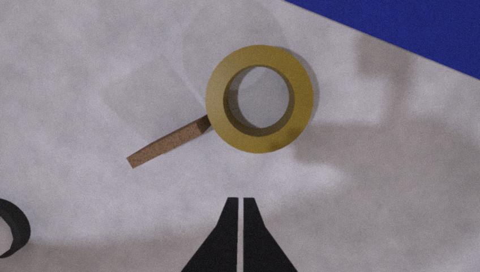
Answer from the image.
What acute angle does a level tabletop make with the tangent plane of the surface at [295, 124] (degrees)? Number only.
0
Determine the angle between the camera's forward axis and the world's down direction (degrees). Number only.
13
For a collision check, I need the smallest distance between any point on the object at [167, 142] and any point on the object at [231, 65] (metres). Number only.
0.008
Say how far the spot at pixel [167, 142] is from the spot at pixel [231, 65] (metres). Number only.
0.104
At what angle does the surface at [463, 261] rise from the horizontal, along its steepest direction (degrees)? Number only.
0
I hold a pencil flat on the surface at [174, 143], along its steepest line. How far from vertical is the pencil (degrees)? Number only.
90
